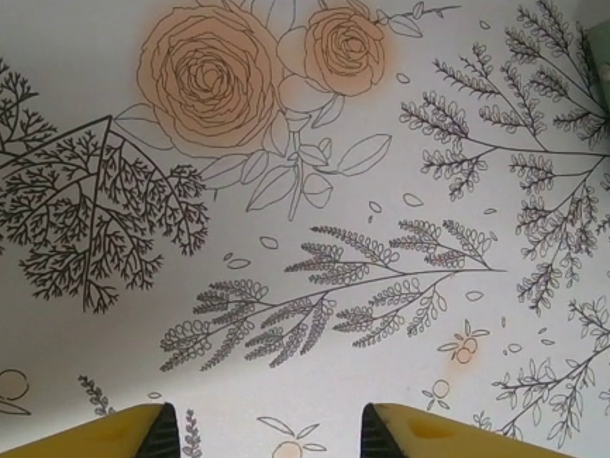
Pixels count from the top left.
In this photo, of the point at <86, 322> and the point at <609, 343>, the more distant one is the point at <609, 343>.
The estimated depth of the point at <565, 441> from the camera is 19 cm.
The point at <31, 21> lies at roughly 13 cm from the camera.
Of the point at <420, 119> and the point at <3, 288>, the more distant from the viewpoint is the point at <420, 119>.
